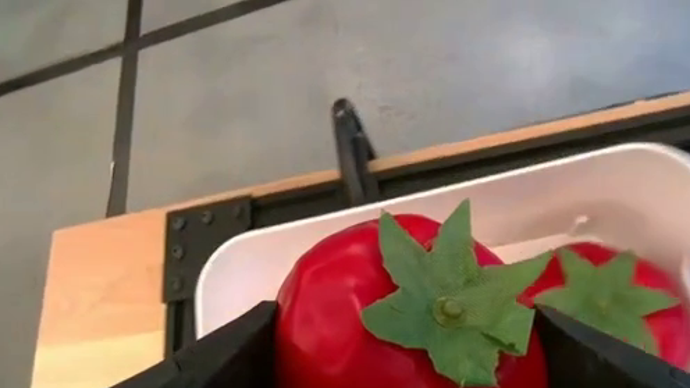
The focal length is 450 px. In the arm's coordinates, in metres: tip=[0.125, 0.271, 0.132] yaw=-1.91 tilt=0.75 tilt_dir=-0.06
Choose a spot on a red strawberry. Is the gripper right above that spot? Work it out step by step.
Red strawberry: pixel (397, 360)
Going straight down, the gripper lands at: (401, 330)
Offset right in the picture: about 0.003 m
Offset up in the picture: about -0.011 m
Picture right, in the arm's axes = (cos(yaw), sin(yaw)) = (cos(-1.91), sin(-1.91)) = (-0.333, -0.943)
Picture up, in the arm's axes = (-sin(yaw), cos(yaw)) = (0.943, -0.333)
Move = offset right * picture right + offset up * picture up = 0.003 * (-0.333, -0.943) + (-0.011) * (0.943, -0.333) = (-0.011, 0.001) m
Target = tip + move = (0.125, 0.271) + (-0.011, 0.001) = (0.114, 0.272) m
Distance to move = sqrt((-0.011)^2 + 0.001^2) = 0.011 m
Lined up (within 0.02 m)? 0.011 < 0.02, so yes
